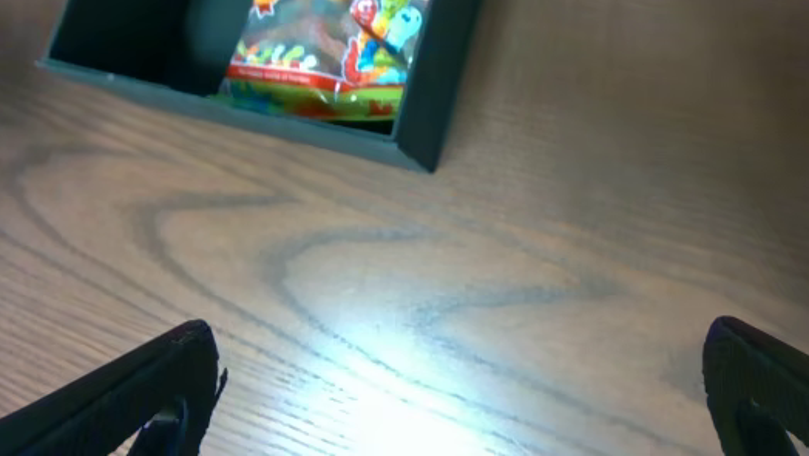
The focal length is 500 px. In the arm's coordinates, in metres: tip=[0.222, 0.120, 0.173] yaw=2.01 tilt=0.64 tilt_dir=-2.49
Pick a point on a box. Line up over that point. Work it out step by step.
Box: at (150, 28)
Where the gripper would land: (507, 305)
Error right in the image ≈ -0.217 m
Error up in the image ≈ 0.165 m
Image right, in the arm's axes = (cos(yaw), sin(yaw)) = (cos(2.01), sin(2.01)) = (-0.425, 0.905)
Image up, in the arm's axes = (-sin(yaw), cos(yaw)) = (-0.905, -0.425)
Move = error right × image right + error up × image up = -0.217 × (-0.425, 0.905) + 0.165 × (-0.905, -0.425) = (-0.057, -0.267) m
Target = tip + move = (0.222, 0.120) + (-0.057, -0.267) = (0.165, -0.147) m
Length of the move = √((-0.057)² + (-0.267)²) = 0.273 m
Lined up to begin with (within 0.02 m)? 0.273 ≥ 0.02, so no
